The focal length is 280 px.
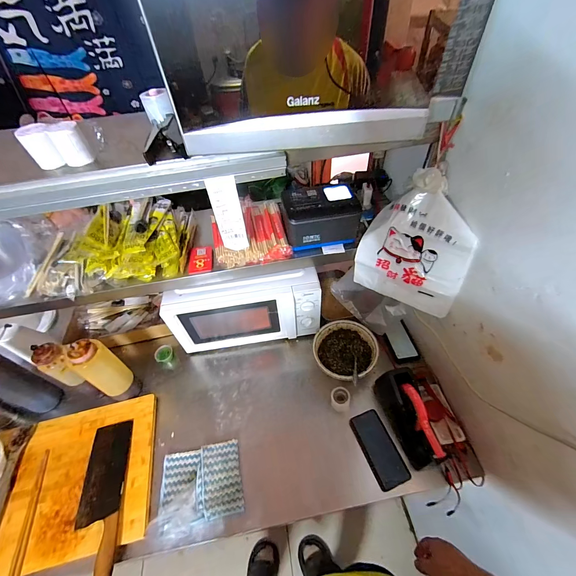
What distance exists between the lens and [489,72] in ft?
1.518

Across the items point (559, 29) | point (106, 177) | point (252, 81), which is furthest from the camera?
point (252, 81)

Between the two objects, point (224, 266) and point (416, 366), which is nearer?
point (224, 266)

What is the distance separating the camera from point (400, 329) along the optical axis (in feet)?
2.958

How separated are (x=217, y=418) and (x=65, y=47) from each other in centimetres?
188.3

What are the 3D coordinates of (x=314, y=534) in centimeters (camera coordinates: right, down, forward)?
(11.4, 107.9, 121.6)

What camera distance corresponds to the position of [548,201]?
405mm

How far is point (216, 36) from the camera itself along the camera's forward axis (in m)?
0.813

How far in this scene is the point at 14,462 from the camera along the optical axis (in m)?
0.688

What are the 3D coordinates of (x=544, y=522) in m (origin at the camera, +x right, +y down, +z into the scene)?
(0.485, 0.444, 0.526)

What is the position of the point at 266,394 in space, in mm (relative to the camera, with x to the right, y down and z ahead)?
(-62, 303, 791)

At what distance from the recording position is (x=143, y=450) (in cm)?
71.2

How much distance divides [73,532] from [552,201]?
1096 mm

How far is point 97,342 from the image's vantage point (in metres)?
0.670

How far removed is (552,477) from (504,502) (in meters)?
0.212

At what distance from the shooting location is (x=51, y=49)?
1361 millimetres

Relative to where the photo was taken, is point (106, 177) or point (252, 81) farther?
point (252, 81)

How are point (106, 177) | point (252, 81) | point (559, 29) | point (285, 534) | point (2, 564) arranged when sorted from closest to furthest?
point (559, 29), point (106, 177), point (2, 564), point (252, 81), point (285, 534)

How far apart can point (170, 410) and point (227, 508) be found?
0.297 metres

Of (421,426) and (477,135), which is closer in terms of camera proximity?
(477,135)

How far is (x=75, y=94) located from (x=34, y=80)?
16.7cm

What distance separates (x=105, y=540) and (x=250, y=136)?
856mm

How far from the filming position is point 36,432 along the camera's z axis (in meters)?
0.742
